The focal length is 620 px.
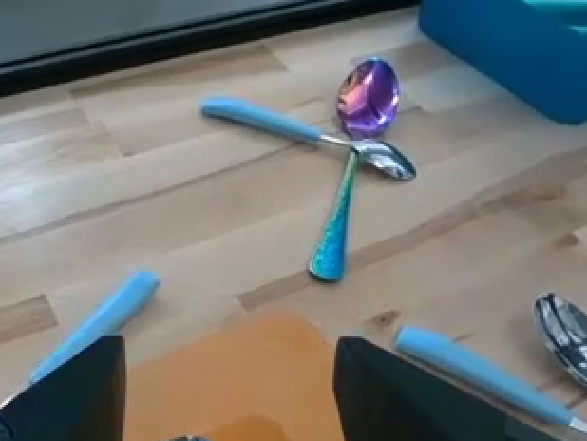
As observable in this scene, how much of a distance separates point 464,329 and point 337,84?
23.2 centimetres

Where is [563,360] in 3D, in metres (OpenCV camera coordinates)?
(0.136, 0.073, 0.344)

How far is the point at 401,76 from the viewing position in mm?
530

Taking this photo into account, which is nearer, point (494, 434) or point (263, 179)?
point (494, 434)

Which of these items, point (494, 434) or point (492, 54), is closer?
point (494, 434)

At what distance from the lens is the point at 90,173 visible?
389mm

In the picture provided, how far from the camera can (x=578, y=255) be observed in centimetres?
41.6

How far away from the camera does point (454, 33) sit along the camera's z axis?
22.04 inches

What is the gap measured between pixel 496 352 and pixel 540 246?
0.311 ft

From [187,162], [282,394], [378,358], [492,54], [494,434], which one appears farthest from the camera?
[492,54]

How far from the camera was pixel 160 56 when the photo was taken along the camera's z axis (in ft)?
1.60

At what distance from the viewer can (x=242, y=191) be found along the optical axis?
15.85 inches

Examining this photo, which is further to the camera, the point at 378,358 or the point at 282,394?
the point at 282,394

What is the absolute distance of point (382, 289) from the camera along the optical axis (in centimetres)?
36.6

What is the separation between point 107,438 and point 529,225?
38.7 centimetres

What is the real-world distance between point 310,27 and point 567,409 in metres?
0.37

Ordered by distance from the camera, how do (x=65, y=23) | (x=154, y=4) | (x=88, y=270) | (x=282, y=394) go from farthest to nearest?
(x=154, y=4) → (x=65, y=23) → (x=88, y=270) → (x=282, y=394)

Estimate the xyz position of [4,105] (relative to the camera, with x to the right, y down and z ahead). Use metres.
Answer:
(-0.210, -0.085, 0.422)

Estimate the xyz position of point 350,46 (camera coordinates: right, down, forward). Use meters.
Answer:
(0.045, -0.147, 0.551)

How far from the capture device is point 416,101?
50.8 centimetres

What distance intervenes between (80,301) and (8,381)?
5.8cm

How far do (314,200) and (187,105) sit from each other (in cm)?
12.7

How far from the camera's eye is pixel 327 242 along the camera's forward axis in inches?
14.92
